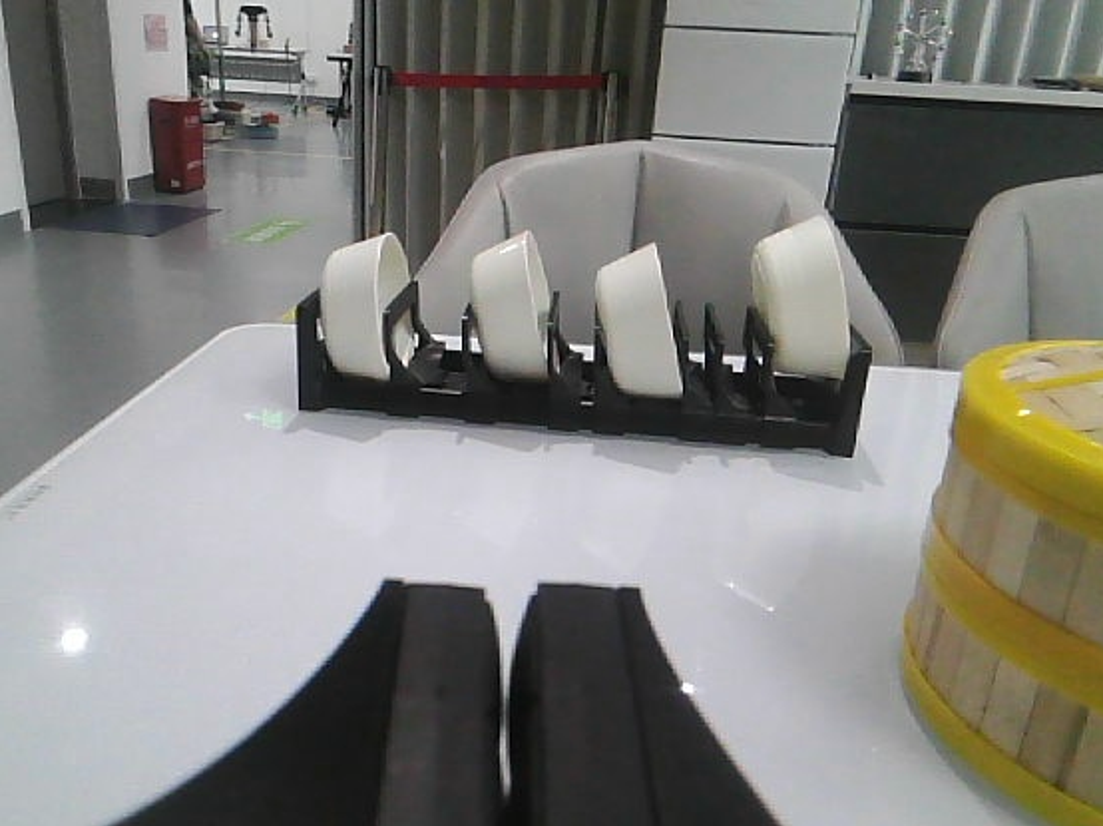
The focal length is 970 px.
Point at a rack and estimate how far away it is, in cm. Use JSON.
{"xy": [586, 379], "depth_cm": 75.2}
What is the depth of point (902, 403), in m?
0.809
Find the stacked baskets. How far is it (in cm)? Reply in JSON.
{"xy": [1042, 598], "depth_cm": 35.5}
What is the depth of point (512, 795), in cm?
8.4
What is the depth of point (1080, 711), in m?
0.348
